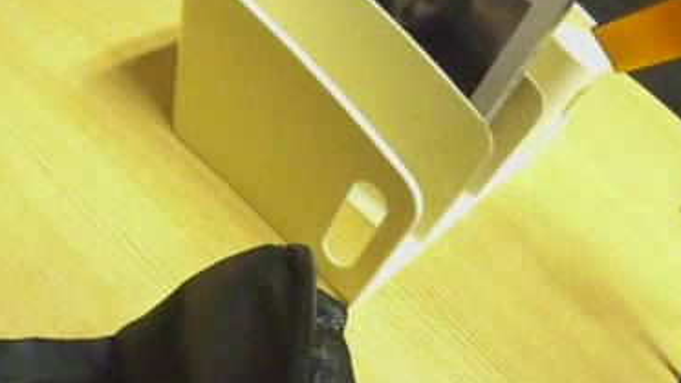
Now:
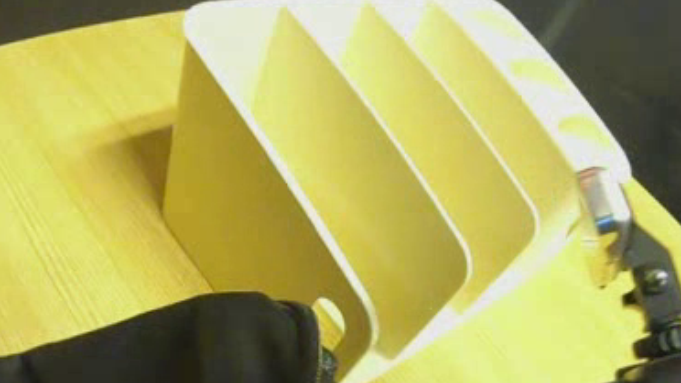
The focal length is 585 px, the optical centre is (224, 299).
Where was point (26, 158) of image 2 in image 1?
[26, 95]
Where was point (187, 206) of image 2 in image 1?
[198, 118]
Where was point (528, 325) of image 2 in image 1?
[540, 207]
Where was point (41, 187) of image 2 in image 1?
[47, 120]
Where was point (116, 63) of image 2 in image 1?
out of view
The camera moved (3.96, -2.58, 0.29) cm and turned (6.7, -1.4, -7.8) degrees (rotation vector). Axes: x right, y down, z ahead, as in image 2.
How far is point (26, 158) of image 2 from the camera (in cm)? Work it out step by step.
Same point in image 1: (26, 95)
Lens distortion: too large to triangulate
Depth ≈ 48.5 cm
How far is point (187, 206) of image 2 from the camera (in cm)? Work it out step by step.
Same point in image 1: (198, 118)
Lens distortion: too large to triangulate
Depth ≈ 42.6 cm
